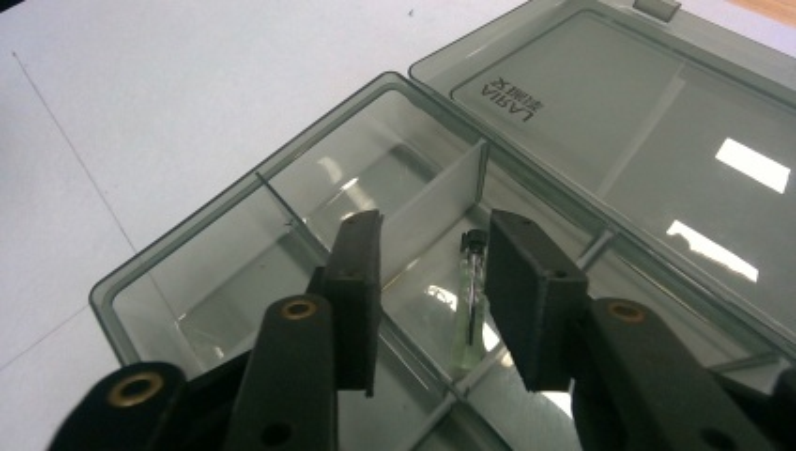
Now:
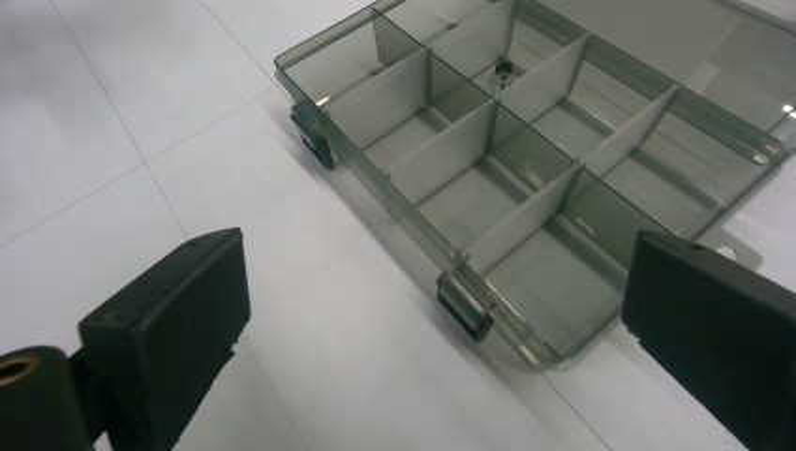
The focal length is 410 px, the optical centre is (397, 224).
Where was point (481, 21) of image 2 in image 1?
[432, 191]
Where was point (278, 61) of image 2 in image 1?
[97, 294]
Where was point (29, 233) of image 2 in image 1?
out of view
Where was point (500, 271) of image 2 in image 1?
out of view
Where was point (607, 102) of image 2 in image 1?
[635, 288]
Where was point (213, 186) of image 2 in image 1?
out of view
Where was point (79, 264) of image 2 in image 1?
out of view
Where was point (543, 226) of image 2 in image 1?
out of view
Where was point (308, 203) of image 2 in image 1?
out of view
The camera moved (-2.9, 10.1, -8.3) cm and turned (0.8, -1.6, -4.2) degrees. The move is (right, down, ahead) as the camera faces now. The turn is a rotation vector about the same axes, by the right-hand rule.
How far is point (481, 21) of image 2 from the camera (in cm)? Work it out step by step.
In image 1: (432, 191)
Lens distortion: small
With the camera's turn undone = (432, 191) rotated by (-0.8, 1.6, 4.2) degrees = (446, 200)
Parallax in y = 200 − 21 = 179 px
Pixels from centre = 200 − 224 = -24 px
Depth = (focal length × move down − pixels from centre × move ahead) / parallax = (410 × 10.1 − (-24) × (-8.3)) / 179 = (4141 − 199.2) / 179 = 3941.8 / 179 = 22.0 cm
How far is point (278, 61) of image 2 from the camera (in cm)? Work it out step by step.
In image 1: (97, 294)
Lens distortion: small
With the camera's turn undone = (97, 294) rotated by (-0.8, 1.6, 4.2) degrees = (109, 277)
Parallax in y = 277 − 61 = 216 px
Pixels from centre = 277 − 224 = 53 px
Depth = (focal length × move down − pixels from centre × move ahead) / parallax = (410 × 10.1 − 53 × (-8.3)) / 216 = (4141 − (-439.9)) / 216 = 4580.9 / 216 = 21.2 cm
